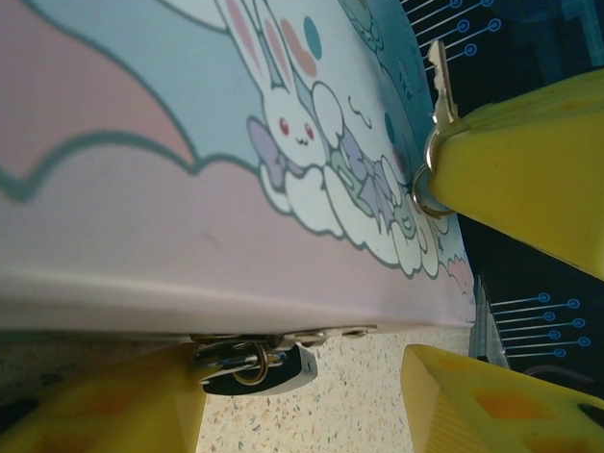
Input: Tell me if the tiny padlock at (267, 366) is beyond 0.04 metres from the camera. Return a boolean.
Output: True
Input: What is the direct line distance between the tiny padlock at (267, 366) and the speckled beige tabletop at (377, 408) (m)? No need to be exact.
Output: 0.16 metres.
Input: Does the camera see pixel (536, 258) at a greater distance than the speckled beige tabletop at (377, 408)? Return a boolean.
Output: True
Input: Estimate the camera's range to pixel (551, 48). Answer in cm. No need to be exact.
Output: 53 centimetres.
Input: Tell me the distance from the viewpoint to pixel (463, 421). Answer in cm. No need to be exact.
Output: 6 centimetres.
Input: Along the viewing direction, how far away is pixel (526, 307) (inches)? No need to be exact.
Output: 26 inches.
